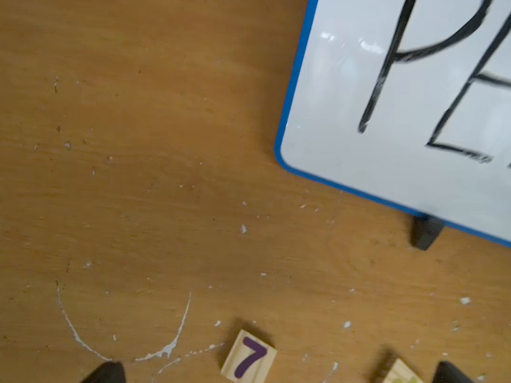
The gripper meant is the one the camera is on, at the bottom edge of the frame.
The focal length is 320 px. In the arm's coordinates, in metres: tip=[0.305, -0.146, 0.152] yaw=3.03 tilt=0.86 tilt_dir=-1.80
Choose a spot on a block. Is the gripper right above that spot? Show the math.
Block: at (251, 357)
Spot straight below the gripper: (238, 352)
Error right in the picture: about 0.009 m
Error up in the picture: about -0.004 m
Picture right, in the arm's axes = (cos(yaw), sin(yaw)) = (cos(3.03), sin(3.03)) = (-0.994, 0.111)
Picture up, in the arm's axes = (-sin(yaw), cos(yaw)) = (-0.111, -0.994)
Move = error right * picture right + error up * picture up = 0.009 * (-0.994, 0.111) + (-0.004) * (-0.111, -0.994) = (-0.009, 0.005) m
New position = tip + move = (0.305, -0.146) + (-0.009, 0.005) = (0.296, -0.141) m
Distance to move = sqrt((-0.009)^2 + 0.005^2) = 0.010 m
Lined up (within 0.02 m)? 0.010 < 0.02, so yes
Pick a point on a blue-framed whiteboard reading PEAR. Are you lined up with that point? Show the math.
Blue-framed whiteboard reading PEAR: at (499, 94)
Spot straight below the gripper: (238, 352)
Error right in the picture: about 0.153 m
Error up in the picture: about 0.141 m
Picture right, in the arm's axes = (cos(yaw), sin(yaw)) = (cos(3.03), sin(3.03)) = (-0.994, 0.111)
Picture up, in the arm's axes = (-sin(yaw), cos(yaw)) = (-0.111, -0.994)
Move = error right * picture right + error up * picture up = 0.153 * (-0.994, 0.111) + 0.141 * (-0.111, -0.994) = (-0.168, -0.123) m
New position = tip + move = (0.305, -0.146) + (-0.168, -0.123) = (0.137, -0.269) m
Distance to move = sqrt((-0.168)^2 + (-0.123)^2) = 0.208 m
Lined up (within 0.02 m)? 0.208 >= 0.02, so no
